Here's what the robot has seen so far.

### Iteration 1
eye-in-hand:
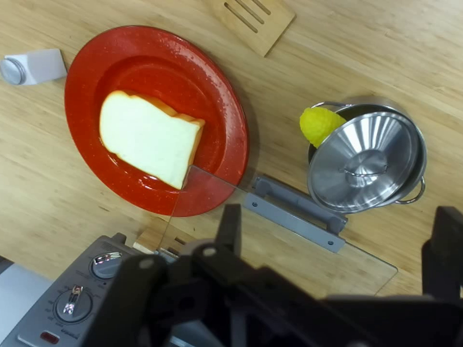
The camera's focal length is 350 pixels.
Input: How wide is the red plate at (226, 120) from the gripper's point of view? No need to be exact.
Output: 10 in

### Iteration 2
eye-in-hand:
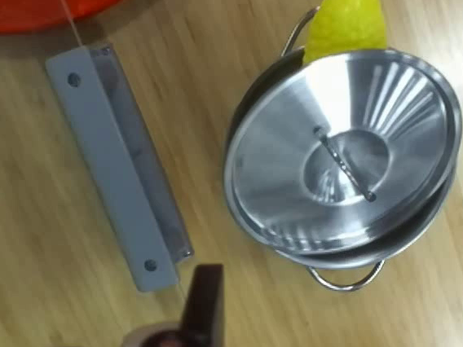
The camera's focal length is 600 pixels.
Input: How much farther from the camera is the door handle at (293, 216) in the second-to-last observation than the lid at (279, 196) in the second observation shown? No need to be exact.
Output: 5 in
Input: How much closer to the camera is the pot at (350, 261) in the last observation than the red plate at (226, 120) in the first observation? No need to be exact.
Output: 4 in
